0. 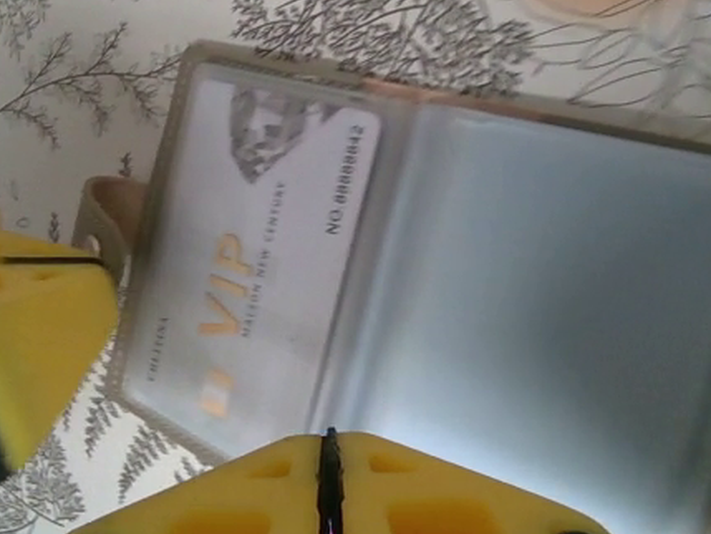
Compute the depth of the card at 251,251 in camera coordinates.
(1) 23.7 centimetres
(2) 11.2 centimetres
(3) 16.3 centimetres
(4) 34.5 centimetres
3
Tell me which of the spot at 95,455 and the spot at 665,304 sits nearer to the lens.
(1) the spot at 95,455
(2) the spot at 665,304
2
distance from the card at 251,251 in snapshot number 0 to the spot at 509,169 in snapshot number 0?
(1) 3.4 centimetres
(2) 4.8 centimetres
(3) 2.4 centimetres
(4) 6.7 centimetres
4
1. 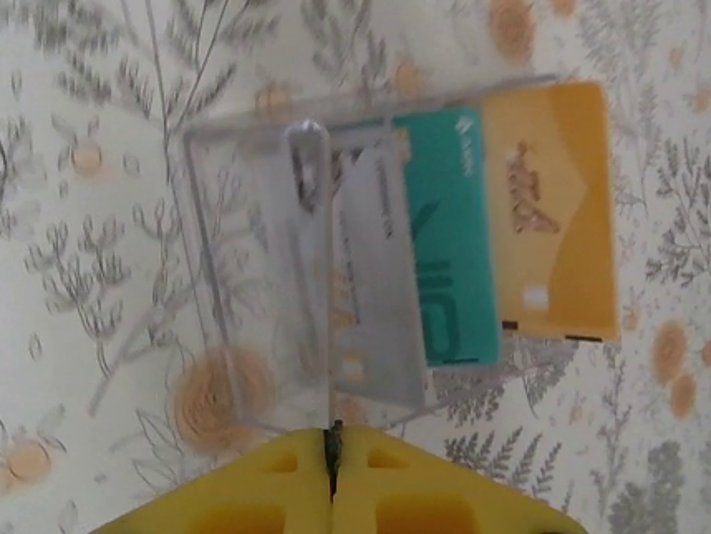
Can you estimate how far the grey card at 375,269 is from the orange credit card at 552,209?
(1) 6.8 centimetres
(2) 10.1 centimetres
1
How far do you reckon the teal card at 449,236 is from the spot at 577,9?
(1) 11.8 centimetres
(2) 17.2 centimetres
2
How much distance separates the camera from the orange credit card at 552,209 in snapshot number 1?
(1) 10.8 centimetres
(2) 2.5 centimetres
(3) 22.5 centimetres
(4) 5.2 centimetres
3
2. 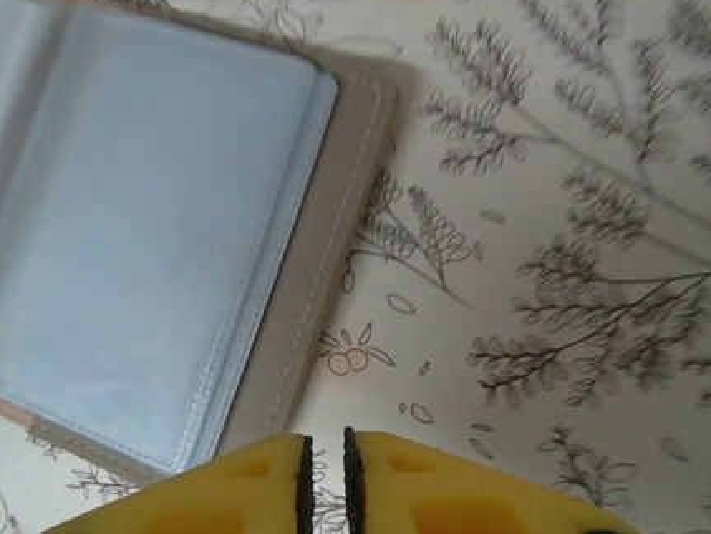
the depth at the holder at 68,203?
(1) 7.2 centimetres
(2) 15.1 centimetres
2
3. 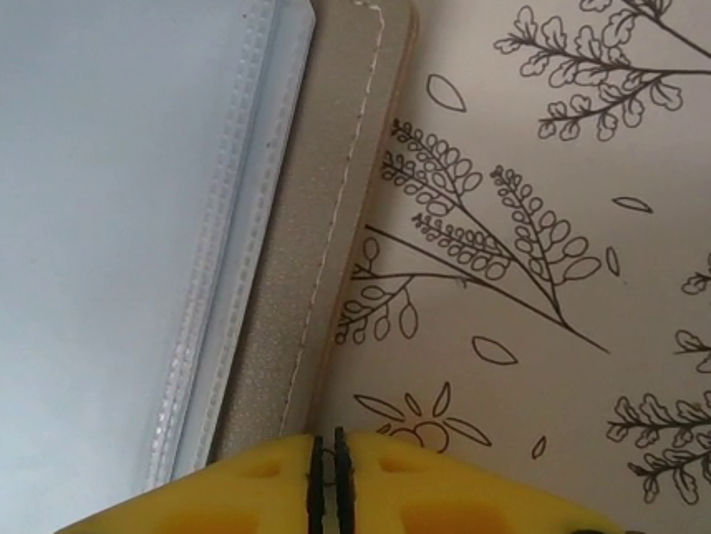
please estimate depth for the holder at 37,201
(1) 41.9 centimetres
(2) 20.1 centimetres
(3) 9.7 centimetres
3
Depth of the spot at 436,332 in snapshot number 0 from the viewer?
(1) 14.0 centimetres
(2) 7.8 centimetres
1
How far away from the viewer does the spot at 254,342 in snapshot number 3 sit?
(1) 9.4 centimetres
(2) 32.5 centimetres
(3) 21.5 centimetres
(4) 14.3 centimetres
1
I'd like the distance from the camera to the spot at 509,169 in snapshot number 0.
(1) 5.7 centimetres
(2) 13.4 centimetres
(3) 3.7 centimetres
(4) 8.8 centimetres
2
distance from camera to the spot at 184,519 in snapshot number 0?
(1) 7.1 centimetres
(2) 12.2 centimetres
1
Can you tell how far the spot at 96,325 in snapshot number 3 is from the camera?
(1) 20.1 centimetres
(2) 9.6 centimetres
2
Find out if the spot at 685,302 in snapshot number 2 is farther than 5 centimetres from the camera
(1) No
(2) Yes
2
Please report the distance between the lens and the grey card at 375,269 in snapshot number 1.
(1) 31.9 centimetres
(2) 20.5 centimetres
2
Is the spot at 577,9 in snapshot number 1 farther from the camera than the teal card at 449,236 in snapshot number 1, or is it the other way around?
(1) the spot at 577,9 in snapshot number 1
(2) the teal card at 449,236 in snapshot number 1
1
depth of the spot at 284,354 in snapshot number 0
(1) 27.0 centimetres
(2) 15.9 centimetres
2
